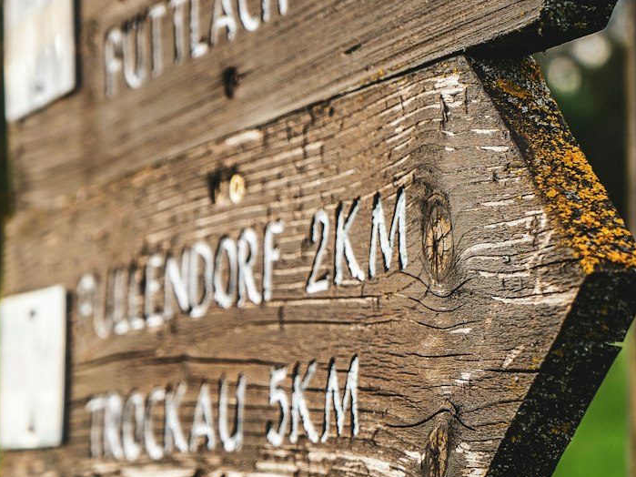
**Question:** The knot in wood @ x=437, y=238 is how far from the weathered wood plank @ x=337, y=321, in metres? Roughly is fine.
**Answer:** 0.07 m

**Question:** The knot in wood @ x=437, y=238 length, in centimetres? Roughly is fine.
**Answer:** 3 cm

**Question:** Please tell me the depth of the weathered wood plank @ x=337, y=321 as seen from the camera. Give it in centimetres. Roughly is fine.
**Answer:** 71 cm

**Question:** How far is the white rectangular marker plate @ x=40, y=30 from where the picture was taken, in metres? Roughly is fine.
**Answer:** 0.97 m

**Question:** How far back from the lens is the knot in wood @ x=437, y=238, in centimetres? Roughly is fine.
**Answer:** 66 cm

